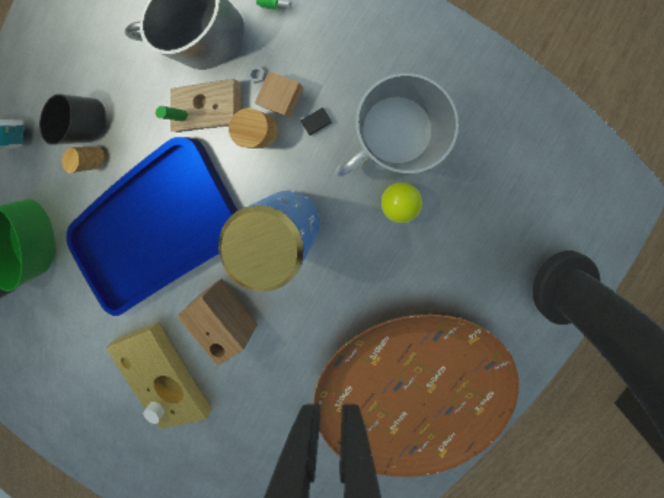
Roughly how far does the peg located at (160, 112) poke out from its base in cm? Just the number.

4

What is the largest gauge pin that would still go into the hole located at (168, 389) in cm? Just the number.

5

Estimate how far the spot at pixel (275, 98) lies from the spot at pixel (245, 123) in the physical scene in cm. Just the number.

4

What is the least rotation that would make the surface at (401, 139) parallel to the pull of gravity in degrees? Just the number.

90

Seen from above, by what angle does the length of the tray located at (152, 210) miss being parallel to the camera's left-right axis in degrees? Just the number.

28

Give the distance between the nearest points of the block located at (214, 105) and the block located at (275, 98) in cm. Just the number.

2

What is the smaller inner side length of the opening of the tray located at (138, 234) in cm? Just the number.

12

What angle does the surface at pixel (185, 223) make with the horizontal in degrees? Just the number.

0

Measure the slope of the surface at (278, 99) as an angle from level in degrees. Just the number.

0

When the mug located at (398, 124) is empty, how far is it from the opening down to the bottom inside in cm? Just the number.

8

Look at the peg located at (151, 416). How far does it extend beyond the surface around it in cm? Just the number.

2

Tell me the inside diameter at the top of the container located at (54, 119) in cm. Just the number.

5

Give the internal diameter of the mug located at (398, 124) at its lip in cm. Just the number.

8

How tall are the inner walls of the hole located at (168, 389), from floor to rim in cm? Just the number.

2

